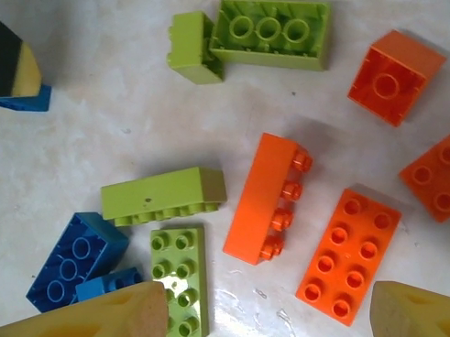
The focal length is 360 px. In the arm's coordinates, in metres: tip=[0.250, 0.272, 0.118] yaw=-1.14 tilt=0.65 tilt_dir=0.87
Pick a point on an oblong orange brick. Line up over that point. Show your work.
Oblong orange brick: pixel (349, 255)
Spot straight below the gripper: (326, 255)
Offset right in the picture: about 0.011 m
Offset up in the picture: about 0.000 m
Picture right, in the arm's axes = (cos(yaw), sin(yaw)) = (cos(-1.14), sin(-1.14)) = (0.418, -0.909)
Picture up, in the arm's axes = (-sin(yaw), cos(yaw)) = (0.909, 0.418)
Move = offset right * picture right + offset up * picture up = 0.011 * (0.418, -0.909) + 0.000 * (0.909, 0.418) = (0.005, -0.010) m
Goal = tip + move = (0.250, 0.272) + (0.005, -0.010) = (0.255, 0.262) m
Distance to move = sqrt(0.005^2 + (-0.010)^2) = 0.011 m
Lined up to begin with (within 0.02 m)? 0.011 < 0.02, so yes
